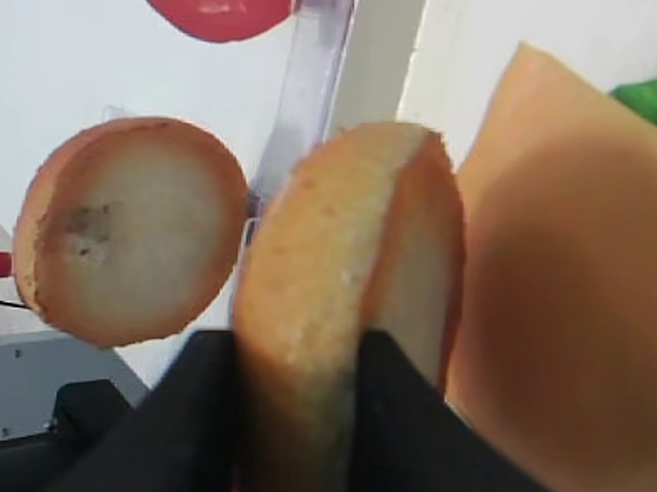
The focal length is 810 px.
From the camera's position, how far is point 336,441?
0.11 meters

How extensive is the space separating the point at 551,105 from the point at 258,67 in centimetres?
19.3

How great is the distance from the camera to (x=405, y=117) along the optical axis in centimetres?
28.7

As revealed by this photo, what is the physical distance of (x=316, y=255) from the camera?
4.38 inches

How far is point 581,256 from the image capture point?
17.4 centimetres

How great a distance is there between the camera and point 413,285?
13.9 cm

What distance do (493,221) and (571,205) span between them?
0.02 metres

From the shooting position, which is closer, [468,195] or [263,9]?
[468,195]

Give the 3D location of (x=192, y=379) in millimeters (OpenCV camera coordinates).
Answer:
(-17, 16, 100)

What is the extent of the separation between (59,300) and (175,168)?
0.07 metres

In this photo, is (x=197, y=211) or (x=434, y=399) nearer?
(x=434, y=399)

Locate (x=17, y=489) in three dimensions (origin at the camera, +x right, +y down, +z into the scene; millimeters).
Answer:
(-161, 126, 420)

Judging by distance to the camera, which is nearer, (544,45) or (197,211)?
(544,45)

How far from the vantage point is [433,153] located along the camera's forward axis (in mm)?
143

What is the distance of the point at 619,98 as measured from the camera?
0.20 metres

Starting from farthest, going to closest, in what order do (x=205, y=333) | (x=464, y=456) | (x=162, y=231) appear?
(x=162, y=231) → (x=205, y=333) → (x=464, y=456)

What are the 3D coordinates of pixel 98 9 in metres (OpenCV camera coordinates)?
(-0.132, -0.136, 0.459)

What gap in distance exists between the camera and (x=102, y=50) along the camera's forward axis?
458 mm

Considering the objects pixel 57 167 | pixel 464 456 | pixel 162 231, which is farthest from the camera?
pixel 162 231

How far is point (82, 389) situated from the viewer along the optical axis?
49.0cm

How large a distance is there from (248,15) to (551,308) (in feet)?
0.56

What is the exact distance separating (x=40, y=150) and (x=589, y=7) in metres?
0.39
